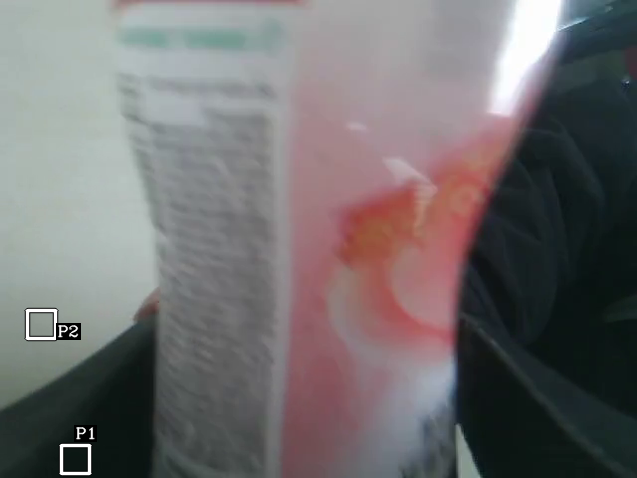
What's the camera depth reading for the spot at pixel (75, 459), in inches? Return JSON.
{"result_in": 2.8}
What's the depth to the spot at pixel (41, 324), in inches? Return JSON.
{"result_in": 7.0}
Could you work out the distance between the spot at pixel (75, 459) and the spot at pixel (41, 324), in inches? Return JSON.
{"result_in": 4.9}
